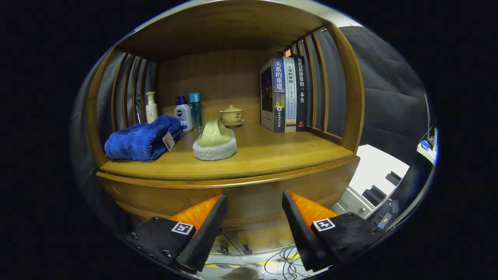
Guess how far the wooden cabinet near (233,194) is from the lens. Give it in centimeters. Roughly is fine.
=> 14
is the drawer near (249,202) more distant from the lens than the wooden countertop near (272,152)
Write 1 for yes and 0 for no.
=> 0
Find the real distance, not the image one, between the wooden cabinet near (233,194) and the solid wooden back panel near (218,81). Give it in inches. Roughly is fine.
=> 18
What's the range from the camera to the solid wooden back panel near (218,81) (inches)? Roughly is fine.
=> 17
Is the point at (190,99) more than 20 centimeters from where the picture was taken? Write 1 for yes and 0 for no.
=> 1
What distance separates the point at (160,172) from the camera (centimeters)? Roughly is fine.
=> 15
